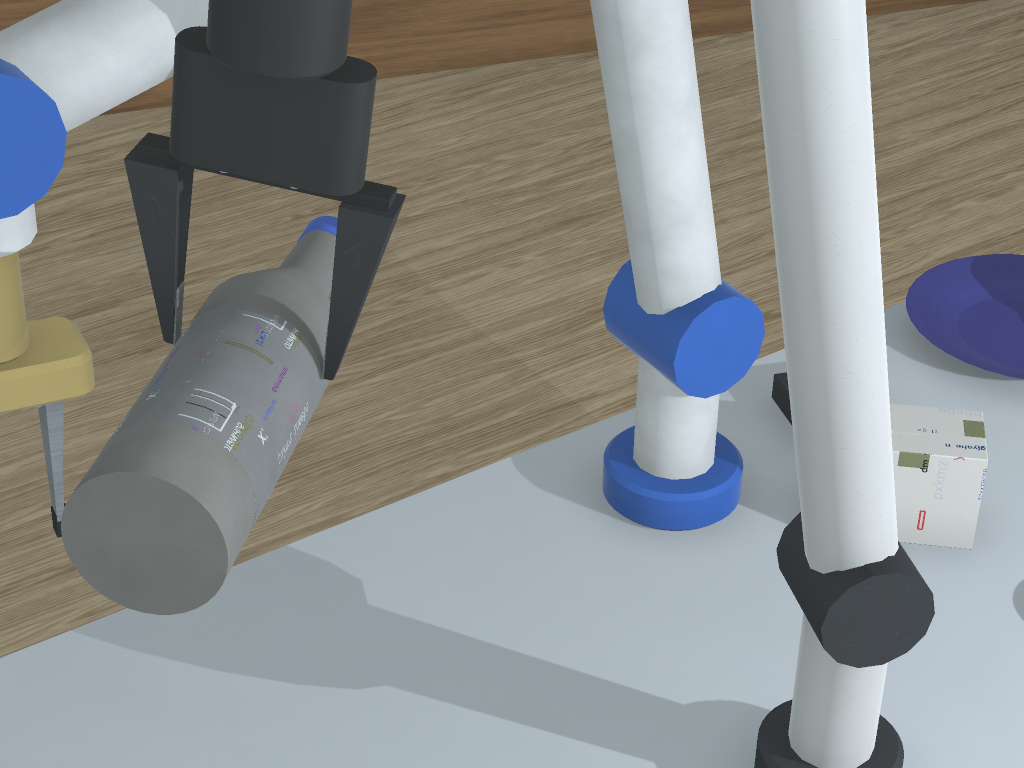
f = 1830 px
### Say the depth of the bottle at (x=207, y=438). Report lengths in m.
0.81

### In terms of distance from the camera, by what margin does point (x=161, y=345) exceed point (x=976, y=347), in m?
1.30

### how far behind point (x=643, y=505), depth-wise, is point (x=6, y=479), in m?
1.23

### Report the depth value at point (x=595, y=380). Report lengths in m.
2.86

